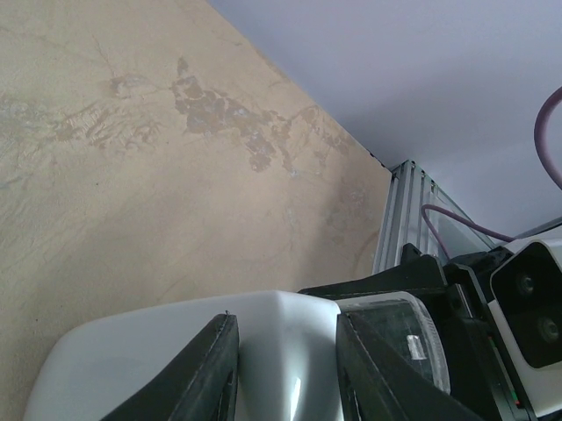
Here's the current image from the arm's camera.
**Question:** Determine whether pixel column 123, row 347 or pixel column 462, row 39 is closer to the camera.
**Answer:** pixel column 123, row 347

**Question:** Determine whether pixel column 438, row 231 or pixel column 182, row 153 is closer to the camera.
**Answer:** pixel column 182, row 153

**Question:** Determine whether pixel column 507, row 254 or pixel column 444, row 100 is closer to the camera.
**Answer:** pixel column 507, row 254

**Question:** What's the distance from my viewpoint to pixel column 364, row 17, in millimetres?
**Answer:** approximately 523 millimetres

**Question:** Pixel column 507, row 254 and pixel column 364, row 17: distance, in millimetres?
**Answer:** approximately 399 millimetres

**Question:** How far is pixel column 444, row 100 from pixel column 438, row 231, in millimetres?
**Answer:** approximately 228 millimetres

